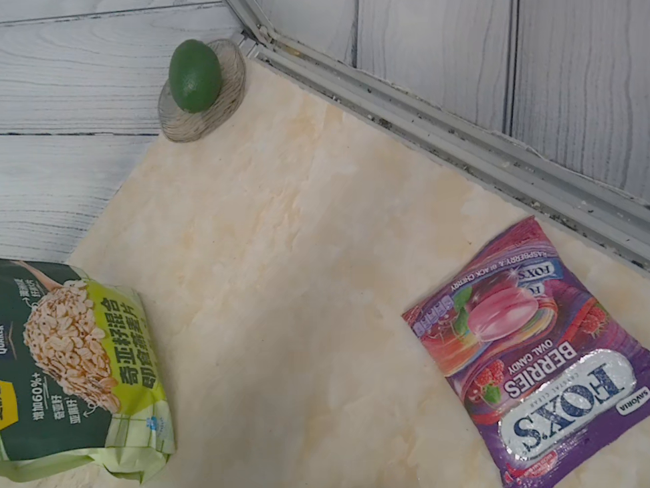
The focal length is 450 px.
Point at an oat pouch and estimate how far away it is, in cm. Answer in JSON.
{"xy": [33, 352], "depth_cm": 37.7}
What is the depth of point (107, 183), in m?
0.641
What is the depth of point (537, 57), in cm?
35.0
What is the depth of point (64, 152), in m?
0.592
